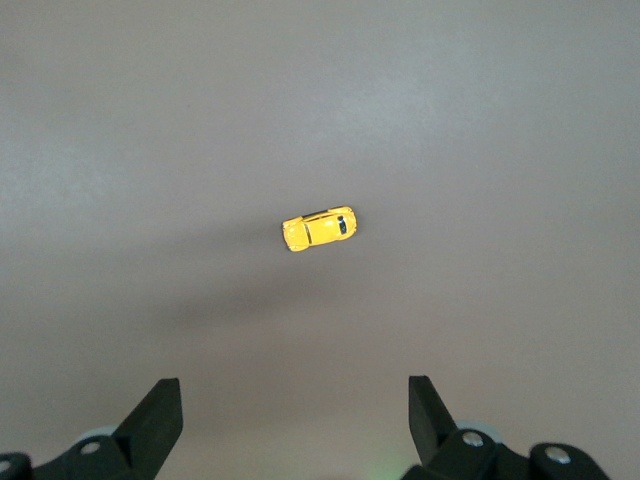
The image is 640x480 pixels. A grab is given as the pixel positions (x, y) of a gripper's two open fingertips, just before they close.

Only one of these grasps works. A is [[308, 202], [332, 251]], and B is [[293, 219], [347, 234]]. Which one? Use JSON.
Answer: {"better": "A", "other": "too_narrow"}

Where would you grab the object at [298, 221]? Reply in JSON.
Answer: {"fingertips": [[314, 206], [325, 247]]}

